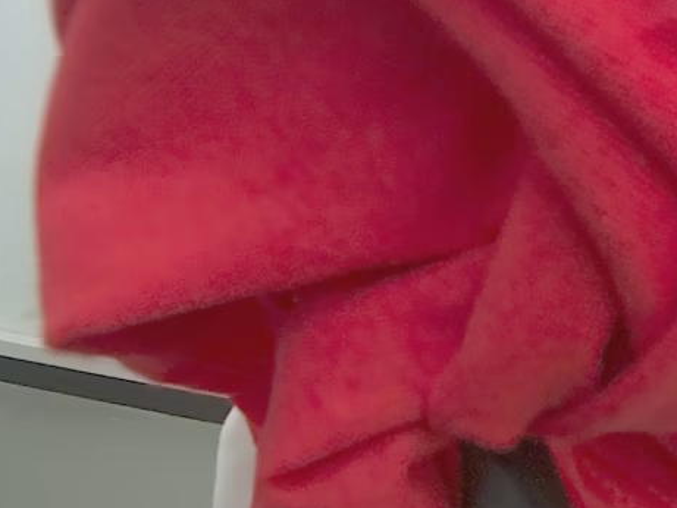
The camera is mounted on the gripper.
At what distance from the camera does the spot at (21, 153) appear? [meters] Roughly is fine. Around 0.72 meters.
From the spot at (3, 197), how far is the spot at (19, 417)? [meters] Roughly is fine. My estimate is 0.25 meters.
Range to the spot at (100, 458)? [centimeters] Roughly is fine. Roughly 78 centimeters from the viewpoint.
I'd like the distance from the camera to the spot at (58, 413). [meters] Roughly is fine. 0.84 meters or so.
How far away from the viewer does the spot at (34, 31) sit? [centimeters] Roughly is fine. Its depth is about 66 centimeters.
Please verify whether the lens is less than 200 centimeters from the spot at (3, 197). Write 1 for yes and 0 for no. 1
